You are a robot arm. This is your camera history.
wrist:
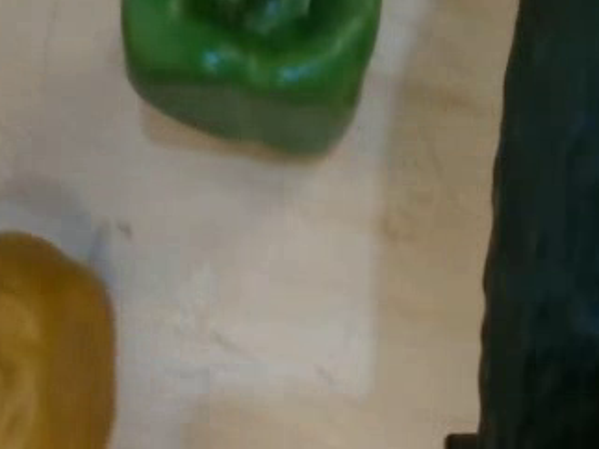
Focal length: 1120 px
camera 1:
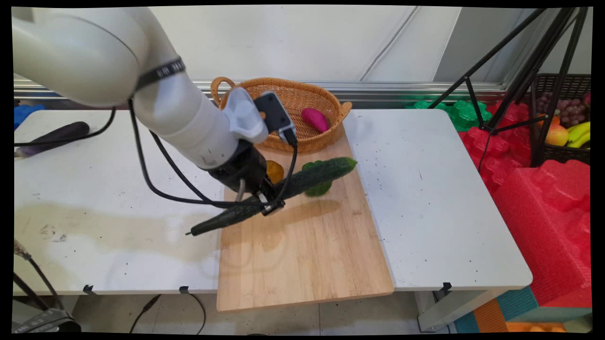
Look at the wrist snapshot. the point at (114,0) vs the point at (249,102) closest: point at (249,102)
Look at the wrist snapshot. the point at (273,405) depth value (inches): 13.2
